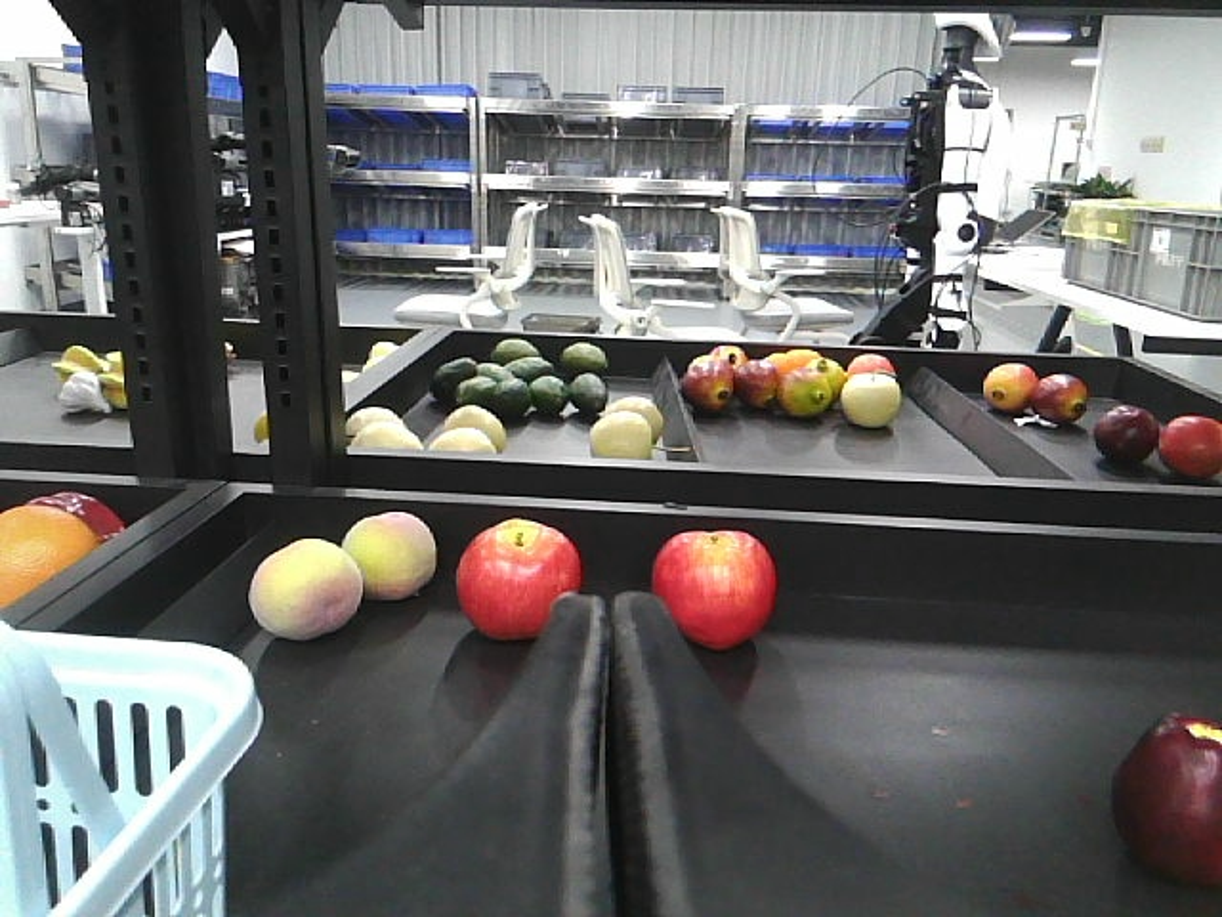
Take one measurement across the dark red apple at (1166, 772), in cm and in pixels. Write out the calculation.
Physical size ≈ 8.0 cm
Edges: (1166, 717), (1166, 875)
Size in pixels = 875 - 717 = 158 px
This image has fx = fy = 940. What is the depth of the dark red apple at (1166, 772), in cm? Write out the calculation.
Distance from the camera = focal length · physical size / size in pixels = 940 · 8.0 / 158 = 47.6 cm
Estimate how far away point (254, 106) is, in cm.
79.5
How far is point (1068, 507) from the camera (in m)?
0.91
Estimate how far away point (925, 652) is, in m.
0.74
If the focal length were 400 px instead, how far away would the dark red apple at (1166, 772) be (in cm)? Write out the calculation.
Distance from the camera = focal length · physical size / size in pixels = 400 · 8.0 / 158 = 20.3 cm
